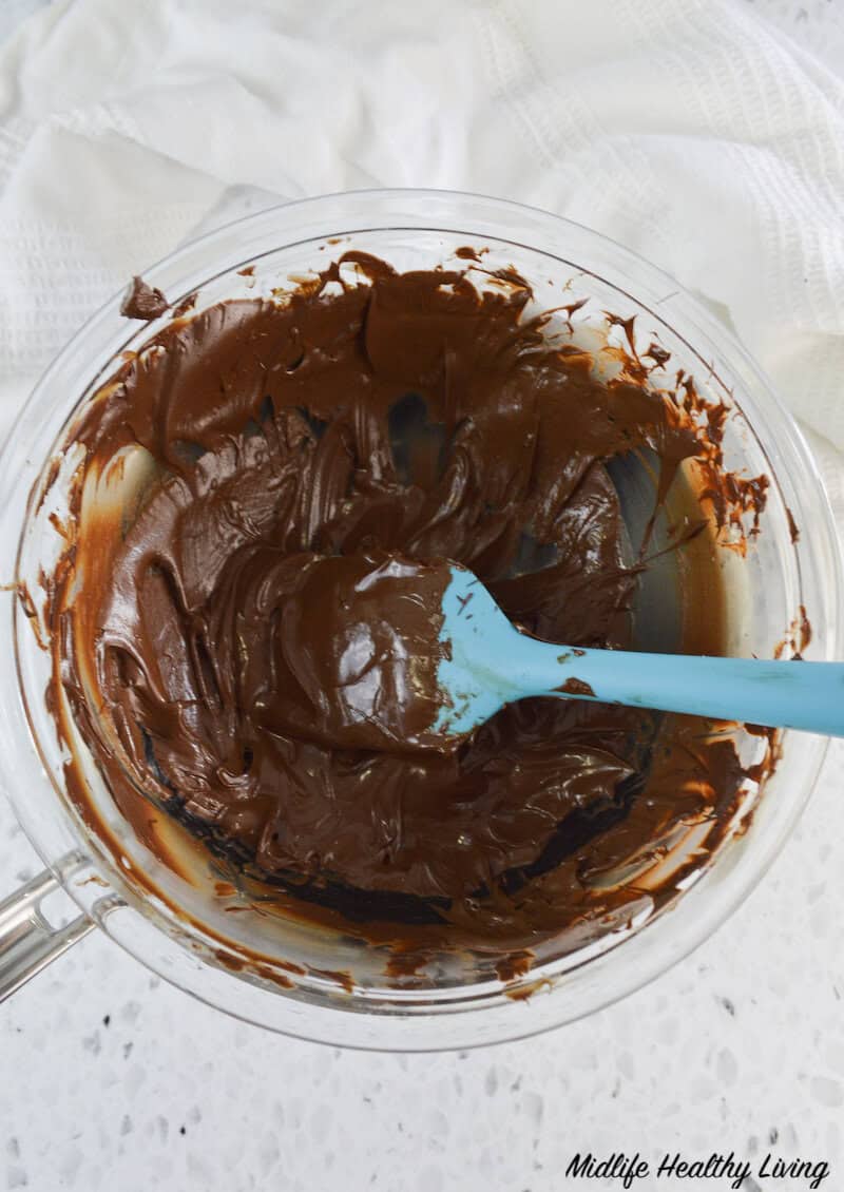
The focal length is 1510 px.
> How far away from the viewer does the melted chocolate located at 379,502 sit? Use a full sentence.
Seen from the camera, the melted chocolate located at 379,502 lies at a depth of 35.5 cm.
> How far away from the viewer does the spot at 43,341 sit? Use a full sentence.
Seen from the camera, the spot at 43,341 lies at a depth of 36.2 cm.
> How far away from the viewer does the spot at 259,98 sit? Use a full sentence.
Seen from the camera, the spot at 259,98 lies at a depth of 36.2 cm.
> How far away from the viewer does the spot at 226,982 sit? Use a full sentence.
Seen from the camera, the spot at 226,982 lies at a depth of 31.6 cm.
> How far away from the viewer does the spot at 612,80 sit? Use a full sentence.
Seen from the camera, the spot at 612,80 lies at a depth of 36.0 cm.
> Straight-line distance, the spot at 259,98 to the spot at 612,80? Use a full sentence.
Going straight from the spot at 259,98 to the spot at 612,80 covers 8.4 cm.
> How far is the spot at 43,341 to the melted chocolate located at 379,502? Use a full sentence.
The spot at 43,341 and the melted chocolate located at 379,502 are 9.0 cm apart.
